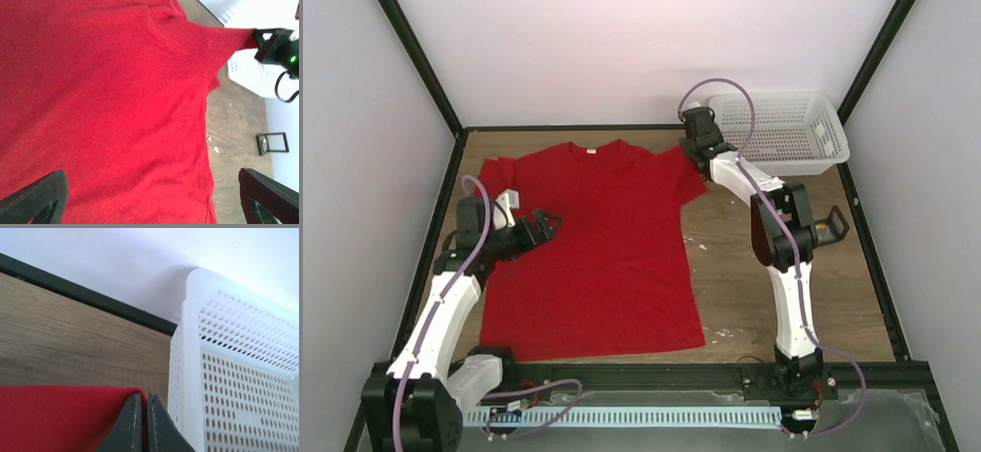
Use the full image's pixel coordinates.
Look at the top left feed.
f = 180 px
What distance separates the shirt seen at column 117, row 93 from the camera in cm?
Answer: Approximately 28.5 centimeters.
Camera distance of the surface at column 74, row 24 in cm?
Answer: Approximately 25.4 centimeters.
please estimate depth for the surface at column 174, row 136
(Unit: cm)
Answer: Approximately 35.6 centimeters.
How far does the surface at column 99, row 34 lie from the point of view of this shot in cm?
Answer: Approximately 27.8 centimeters.
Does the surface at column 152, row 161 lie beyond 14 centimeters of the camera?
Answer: Yep.
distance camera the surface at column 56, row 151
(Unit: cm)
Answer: Approximately 21.5 centimeters.
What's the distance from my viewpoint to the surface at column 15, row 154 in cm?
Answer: Approximately 18.9 centimeters.
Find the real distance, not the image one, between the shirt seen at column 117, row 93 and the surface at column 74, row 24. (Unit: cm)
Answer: Approximately 11.3 centimeters.
